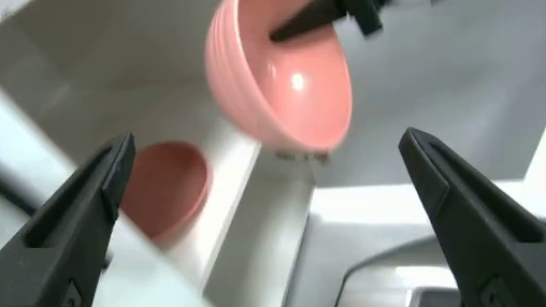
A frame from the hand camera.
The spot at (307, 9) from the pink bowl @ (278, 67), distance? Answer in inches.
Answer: 2.5 inches.
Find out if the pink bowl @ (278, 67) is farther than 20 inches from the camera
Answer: No.
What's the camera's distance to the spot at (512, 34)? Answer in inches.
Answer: 19.5 inches.
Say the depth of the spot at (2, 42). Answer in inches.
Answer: 23.3 inches.
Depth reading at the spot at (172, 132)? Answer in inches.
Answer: 21.8 inches.
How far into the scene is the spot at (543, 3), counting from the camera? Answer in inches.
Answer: 18.3 inches.
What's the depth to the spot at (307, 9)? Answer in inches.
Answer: 12.9 inches.
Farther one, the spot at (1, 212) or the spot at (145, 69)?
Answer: The spot at (145, 69).
